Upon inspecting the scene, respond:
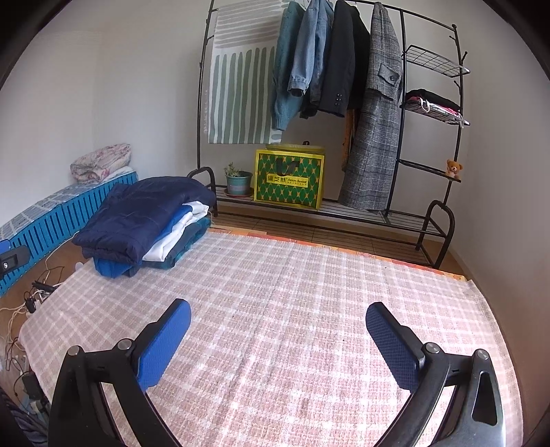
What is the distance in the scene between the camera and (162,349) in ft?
0.228

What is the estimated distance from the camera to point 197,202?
54.3 cm

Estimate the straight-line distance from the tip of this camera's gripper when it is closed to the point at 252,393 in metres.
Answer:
0.197

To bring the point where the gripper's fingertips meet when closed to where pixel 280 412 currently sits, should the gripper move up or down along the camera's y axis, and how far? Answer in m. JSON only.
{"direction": "down", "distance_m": 0.186}

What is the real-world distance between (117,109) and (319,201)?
2279mm

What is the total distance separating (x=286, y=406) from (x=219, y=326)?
17.0cm

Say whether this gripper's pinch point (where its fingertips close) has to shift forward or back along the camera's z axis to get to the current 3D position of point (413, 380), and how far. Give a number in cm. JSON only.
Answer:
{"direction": "back", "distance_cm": 7.9}

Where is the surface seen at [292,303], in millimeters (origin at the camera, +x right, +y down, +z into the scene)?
(29, 121, 373)

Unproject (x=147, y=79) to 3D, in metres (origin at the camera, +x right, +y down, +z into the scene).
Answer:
(-1.192, -1.457, 1.255)

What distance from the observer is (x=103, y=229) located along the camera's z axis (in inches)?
13.64

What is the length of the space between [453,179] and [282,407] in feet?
3.749

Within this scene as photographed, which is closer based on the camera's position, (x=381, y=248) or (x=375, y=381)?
(x=375, y=381)

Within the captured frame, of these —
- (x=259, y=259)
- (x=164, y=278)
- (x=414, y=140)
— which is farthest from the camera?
(x=414, y=140)

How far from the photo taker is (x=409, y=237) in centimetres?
126.6

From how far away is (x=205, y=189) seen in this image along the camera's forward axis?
600mm

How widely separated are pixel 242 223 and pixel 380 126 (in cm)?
96.3

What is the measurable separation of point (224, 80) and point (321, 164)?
0.695 meters

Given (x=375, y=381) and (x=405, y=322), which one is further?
(x=405, y=322)

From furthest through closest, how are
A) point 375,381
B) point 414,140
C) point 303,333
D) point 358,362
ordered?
point 414,140, point 303,333, point 358,362, point 375,381

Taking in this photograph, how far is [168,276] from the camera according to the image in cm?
42.2

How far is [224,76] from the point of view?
85.0 centimetres

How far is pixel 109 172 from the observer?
143.6 cm

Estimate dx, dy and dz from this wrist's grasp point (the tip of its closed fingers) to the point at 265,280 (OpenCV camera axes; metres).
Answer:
(-0.025, 0.051, 0.302)

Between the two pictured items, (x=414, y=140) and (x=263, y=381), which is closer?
(x=263, y=381)

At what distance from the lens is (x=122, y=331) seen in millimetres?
277

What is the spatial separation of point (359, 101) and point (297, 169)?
423 mm

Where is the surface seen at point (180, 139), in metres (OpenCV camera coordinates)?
(-0.796, -0.815, 1.485)
